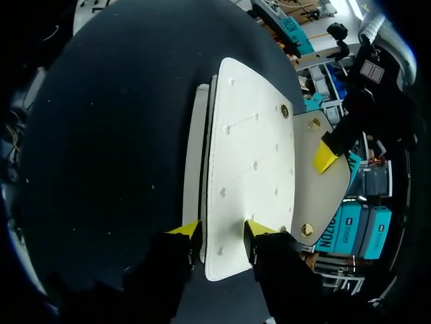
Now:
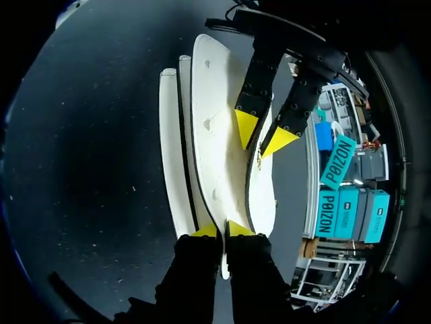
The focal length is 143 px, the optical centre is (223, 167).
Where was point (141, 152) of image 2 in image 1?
[163, 156]
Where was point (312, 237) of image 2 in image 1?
[312, 251]
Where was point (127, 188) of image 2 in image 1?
[146, 187]
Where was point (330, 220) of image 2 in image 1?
[332, 235]
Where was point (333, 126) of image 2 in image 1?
hidden
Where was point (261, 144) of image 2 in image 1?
moved
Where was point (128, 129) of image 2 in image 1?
[152, 135]
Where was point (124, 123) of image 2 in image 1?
[149, 128]
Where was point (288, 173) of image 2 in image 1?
hidden
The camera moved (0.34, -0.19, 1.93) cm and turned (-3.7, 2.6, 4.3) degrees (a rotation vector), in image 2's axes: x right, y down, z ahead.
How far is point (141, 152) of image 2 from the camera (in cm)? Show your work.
Same point in image 1: (163, 156)
Lens distortion: too large to triangulate
Depth by eye ~ 10.0 cm
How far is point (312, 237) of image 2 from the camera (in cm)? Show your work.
Same point in image 1: (312, 251)
Lens distortion: too large to triangulate
Depth by eye ~ 77.9 cm
